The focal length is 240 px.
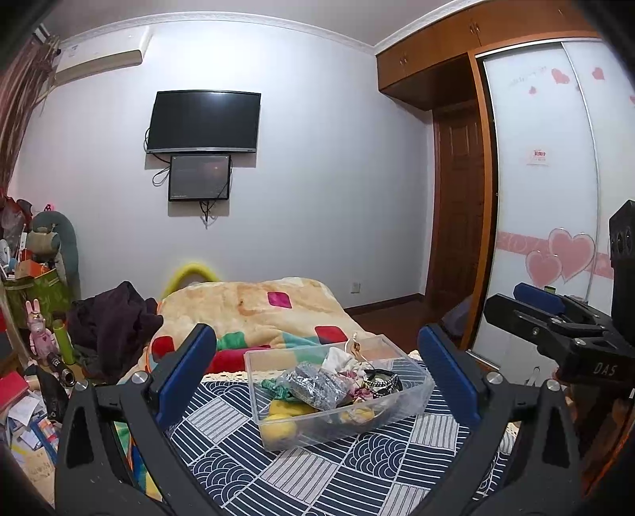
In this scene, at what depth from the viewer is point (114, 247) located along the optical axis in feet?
3.834

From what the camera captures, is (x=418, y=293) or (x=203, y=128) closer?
(x=203, y=128)

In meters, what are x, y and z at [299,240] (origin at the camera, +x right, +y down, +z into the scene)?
(-0.133, -0.121, 1.745)

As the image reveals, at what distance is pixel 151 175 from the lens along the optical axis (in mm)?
1209

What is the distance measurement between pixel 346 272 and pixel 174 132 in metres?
1.639

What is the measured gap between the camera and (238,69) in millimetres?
1282

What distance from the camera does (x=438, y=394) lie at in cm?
33.7

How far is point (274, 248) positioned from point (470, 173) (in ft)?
5.772

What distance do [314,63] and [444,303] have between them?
2.426 metres

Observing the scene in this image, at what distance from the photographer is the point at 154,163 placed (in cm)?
120.1

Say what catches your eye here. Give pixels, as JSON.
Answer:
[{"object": "clear bin", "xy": [337, 393]}]

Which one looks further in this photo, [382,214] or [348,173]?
[382,214]

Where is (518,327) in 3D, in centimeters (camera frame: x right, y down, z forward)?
(11.1, 3.9, 9.7)

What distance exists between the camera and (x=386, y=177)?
1974mm

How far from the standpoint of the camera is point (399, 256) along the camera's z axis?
220.5 cm

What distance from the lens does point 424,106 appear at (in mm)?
1930

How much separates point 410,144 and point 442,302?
1.556 metres

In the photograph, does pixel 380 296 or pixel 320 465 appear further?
pixel 380 296
